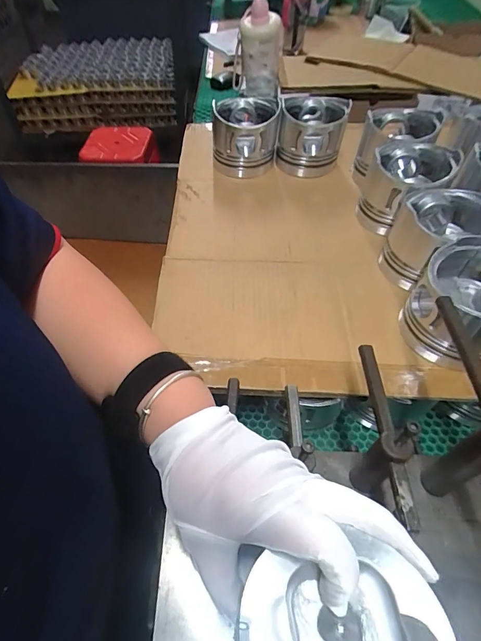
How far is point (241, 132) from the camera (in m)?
0.604
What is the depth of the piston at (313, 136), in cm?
63.8
